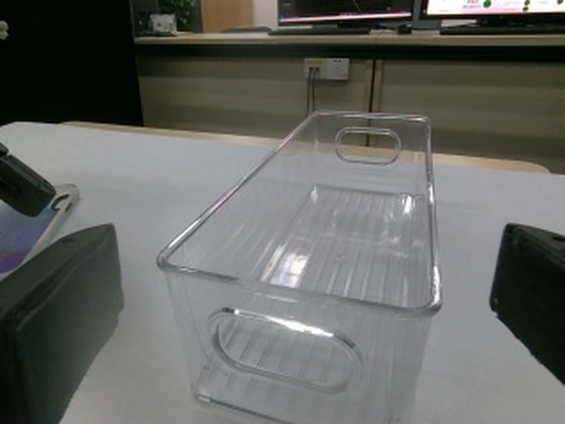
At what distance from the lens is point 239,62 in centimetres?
153.0

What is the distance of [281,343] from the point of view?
202 millimetres

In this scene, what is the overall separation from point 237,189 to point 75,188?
24.9 cm

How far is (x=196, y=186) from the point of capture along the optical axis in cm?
38.4

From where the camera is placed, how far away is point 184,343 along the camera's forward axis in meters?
0.16

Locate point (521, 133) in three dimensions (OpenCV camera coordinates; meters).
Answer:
(0.844, -0.278, 1.372)

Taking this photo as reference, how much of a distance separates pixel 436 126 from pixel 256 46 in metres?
0.74

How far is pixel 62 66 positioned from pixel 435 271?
50.70 inches

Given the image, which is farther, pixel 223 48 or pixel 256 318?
pixel 223 48

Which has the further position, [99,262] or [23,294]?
[99,262]

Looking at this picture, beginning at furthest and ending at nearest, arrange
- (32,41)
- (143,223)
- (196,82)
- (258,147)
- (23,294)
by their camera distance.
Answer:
1. (196,82)
2. (32,41)
3. (258,147)
4. (143,223)
5. (23,294)

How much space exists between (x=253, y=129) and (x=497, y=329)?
1510 millimetres

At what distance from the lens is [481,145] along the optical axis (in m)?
1.43

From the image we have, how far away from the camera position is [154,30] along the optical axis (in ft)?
6.45

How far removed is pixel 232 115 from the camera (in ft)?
5.39

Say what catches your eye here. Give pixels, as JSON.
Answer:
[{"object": "clear plastic bin", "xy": [313, 265]}]

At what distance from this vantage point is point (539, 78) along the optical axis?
4.202 feet

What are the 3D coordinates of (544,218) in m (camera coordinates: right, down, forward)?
(0.214, 0.005, 0.318)
